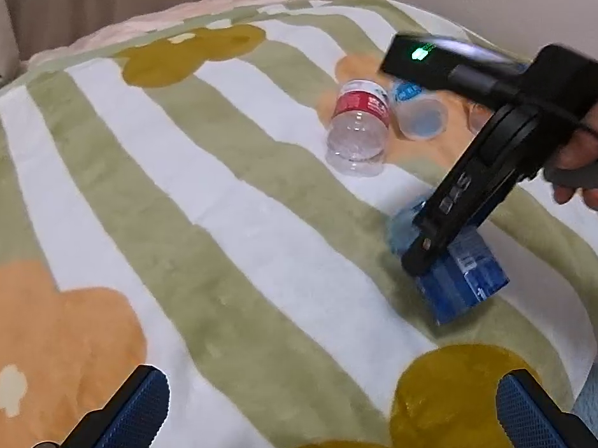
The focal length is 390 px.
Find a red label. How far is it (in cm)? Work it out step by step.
Pixel: (353, 101)
Opposite edges: (337, 101), (388, 110)
Apparent size = √((388 − 337)² + (110 − 101)²) = 52 px
True size ≈ 5.6 cm
Distance = focal length × true size / apparent size = 390 × 5.6 / 52 = 42.0 cm
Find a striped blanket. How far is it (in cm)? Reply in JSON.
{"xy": [144, 202], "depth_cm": 35.8}
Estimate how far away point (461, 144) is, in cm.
42.9
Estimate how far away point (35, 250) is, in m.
0.31
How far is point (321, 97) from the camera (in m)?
0.48
